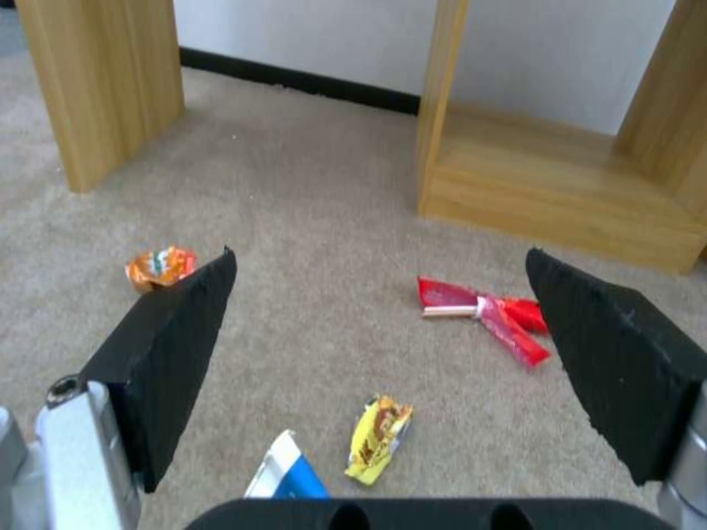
[INFO] measured depth of the yellow wrapper seen at (379, 431): 429 mm
[INFO] grip width for the yellow wrapper seen at (379, 431): 52 mm
[INFO] the orange packet seen at (153, 271) to the yellow wrapper seen at (379, 431) straight line: 367 mm
[INFO] estimated depth of the orange packet seen at (153, 271): 524 mm
